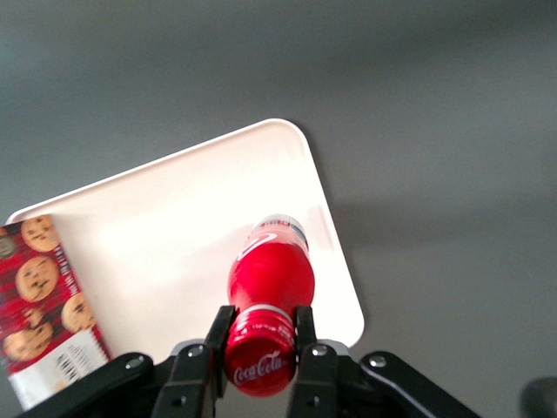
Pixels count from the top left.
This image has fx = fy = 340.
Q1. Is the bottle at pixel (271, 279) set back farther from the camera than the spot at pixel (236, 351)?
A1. yes

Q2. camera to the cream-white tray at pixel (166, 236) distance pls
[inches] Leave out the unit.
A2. 14.4

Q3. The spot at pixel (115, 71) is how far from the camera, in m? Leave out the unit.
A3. 0.344

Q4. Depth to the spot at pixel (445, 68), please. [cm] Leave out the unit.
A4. 31.2

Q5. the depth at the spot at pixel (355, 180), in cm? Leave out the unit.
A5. 33.8

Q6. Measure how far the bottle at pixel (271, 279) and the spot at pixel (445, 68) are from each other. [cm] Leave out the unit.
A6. 27.4

